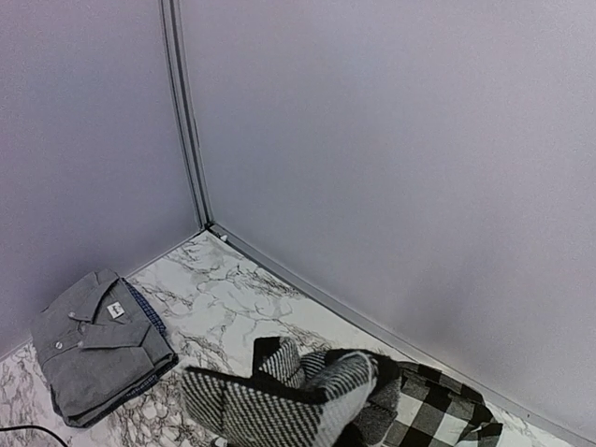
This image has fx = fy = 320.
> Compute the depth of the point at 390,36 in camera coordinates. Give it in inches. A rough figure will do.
12 in
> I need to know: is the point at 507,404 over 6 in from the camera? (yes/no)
yes
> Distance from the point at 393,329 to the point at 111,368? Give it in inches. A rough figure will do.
18 in
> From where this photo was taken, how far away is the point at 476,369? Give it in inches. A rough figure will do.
16 in
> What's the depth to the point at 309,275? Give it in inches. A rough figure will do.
24 in
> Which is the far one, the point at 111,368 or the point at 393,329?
the point at 393,329
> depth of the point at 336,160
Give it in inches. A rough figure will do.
17 in
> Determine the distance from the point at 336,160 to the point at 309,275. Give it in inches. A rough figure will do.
10 in
